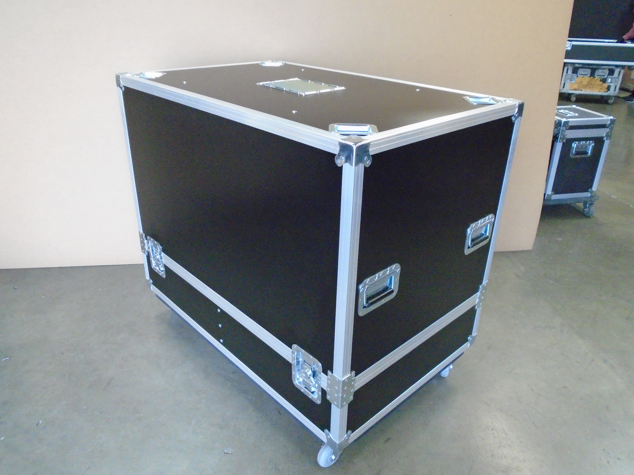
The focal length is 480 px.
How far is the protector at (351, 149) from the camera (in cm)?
98.3
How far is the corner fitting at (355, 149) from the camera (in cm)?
98.3
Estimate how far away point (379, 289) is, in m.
1.177
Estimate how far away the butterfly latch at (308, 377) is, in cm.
133.3
